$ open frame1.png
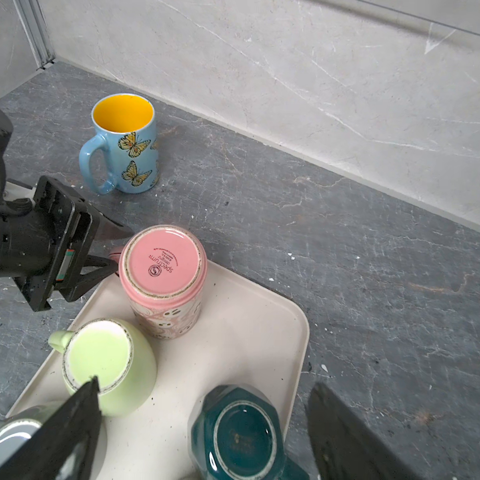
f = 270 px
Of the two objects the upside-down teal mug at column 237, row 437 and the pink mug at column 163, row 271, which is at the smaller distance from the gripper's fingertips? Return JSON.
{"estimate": "upside-down teal mug"}
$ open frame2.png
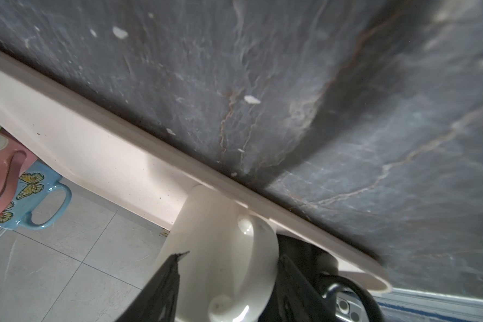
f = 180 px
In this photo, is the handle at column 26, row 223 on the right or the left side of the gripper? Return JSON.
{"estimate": "left"}
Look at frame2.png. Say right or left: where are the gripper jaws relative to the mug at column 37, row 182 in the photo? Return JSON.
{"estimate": "right"}
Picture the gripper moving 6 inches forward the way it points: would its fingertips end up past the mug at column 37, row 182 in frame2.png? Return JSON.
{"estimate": false}
